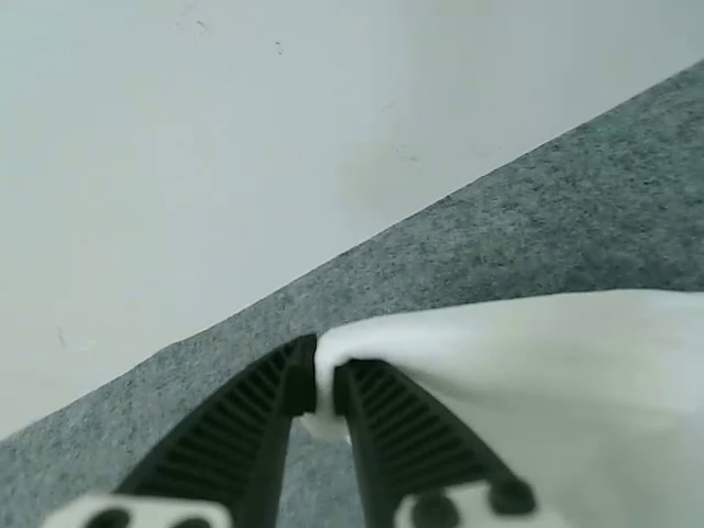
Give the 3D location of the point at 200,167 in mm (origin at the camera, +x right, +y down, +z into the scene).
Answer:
(-72, -47, 241)

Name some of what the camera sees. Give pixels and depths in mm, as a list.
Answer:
- pale wall (221, 132): 231 mm

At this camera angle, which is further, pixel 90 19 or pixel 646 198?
pixel 646 198

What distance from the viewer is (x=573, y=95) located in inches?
10.44

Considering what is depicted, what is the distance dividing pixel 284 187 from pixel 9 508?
0.271 metres

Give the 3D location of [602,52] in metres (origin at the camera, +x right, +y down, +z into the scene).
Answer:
(0.128, -0.108, 0.252)

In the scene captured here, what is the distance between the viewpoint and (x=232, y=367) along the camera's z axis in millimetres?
294

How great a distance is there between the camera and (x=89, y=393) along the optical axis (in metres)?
0.333

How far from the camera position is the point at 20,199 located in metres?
0.229

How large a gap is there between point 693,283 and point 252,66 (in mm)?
211

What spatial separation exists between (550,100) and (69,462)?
1.159ft

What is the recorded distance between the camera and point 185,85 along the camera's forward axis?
0.696 feet

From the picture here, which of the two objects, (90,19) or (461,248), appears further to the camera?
(461,248)

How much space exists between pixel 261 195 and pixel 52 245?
0.351 ft

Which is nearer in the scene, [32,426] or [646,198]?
[646,198]

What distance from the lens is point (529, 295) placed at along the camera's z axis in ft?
0.789

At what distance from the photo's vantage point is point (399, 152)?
0.863 ft

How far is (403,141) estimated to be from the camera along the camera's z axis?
25.9cm
